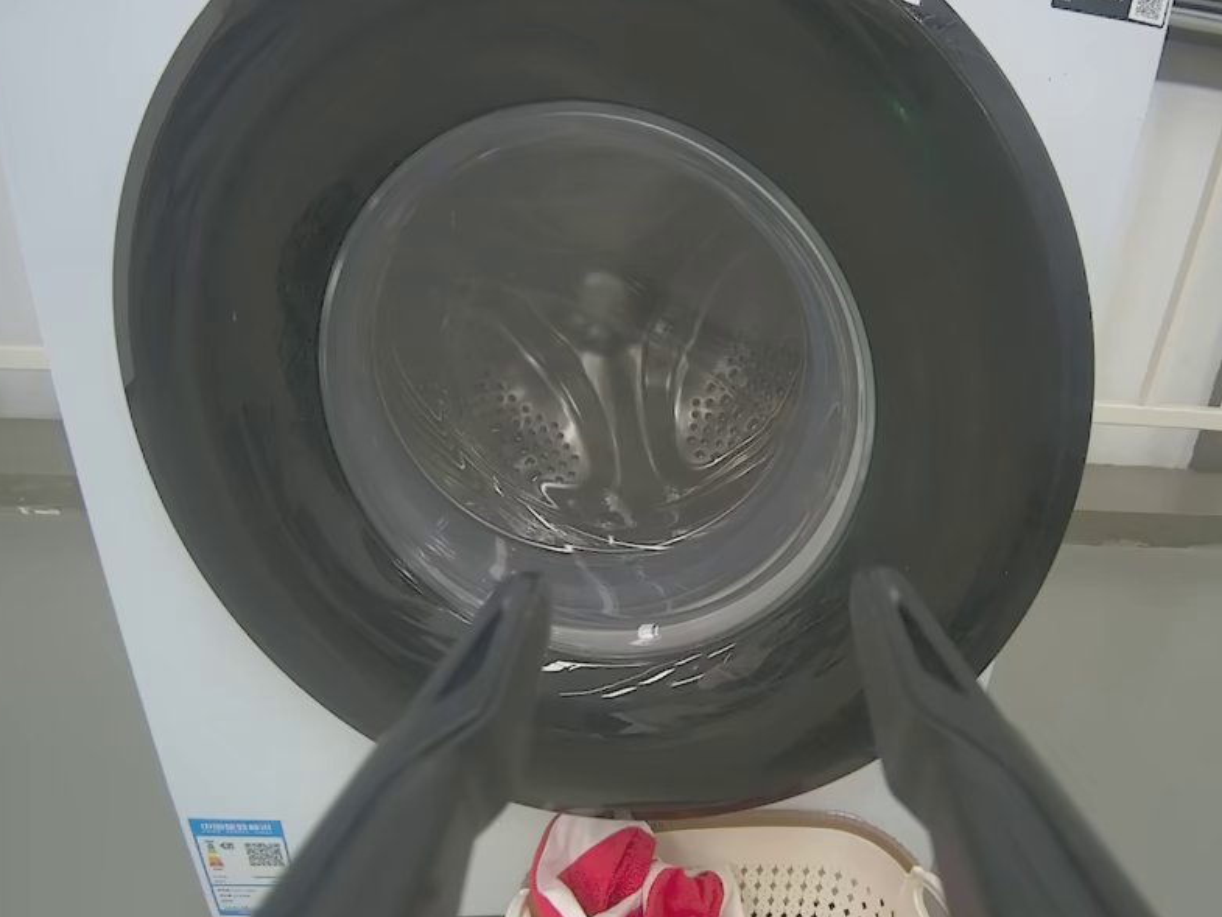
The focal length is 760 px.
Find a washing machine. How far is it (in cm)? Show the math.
Position in the image: (570, 229)
Opposite edges: (64, 421), (1087, 421)
Size in pixels = 1087 - 64 = 1023 px
Physical size ≈ 54.0 cm
Distance from the camera = focal length * physical size / size in pixels = 760 * 54.0 / 1023 = 40.1 cm
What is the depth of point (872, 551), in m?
0.427
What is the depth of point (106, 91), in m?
0.354
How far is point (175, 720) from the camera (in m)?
0.498
